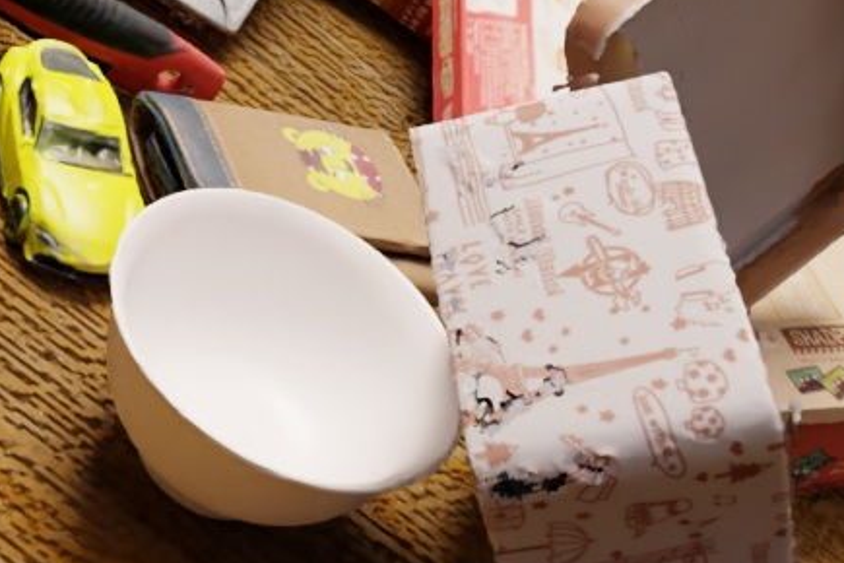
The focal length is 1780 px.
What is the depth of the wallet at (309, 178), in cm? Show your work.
Edge pixels: (129, 117), (426, 225)
Actual size ≈ 11.7 cm
Size in pixels = √((426 - 129)² + (225 - 117)²) = 316 px
Distance from the camera = focal length · actual size / size in pixels = 1780 · 11.7 / 316 = 65.9 cm
